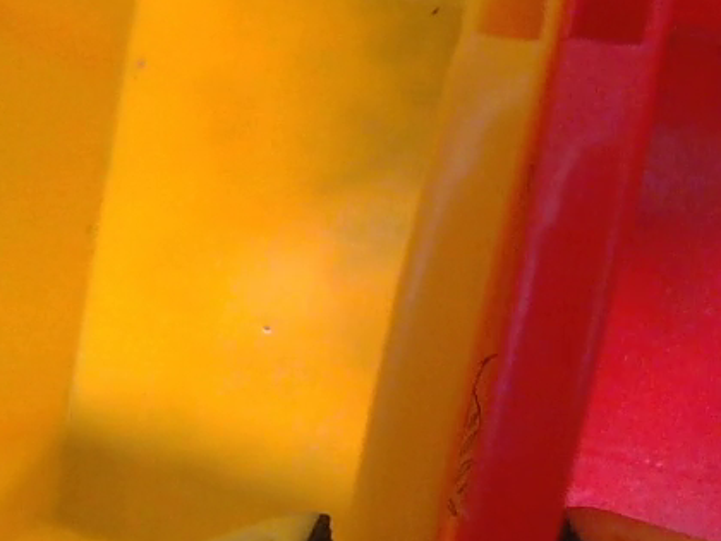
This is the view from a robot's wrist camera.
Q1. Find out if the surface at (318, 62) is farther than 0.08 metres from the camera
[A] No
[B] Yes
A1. B

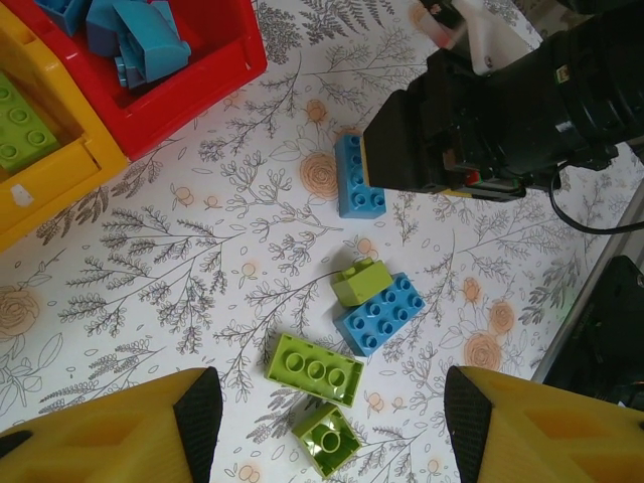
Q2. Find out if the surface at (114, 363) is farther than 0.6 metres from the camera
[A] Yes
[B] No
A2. B

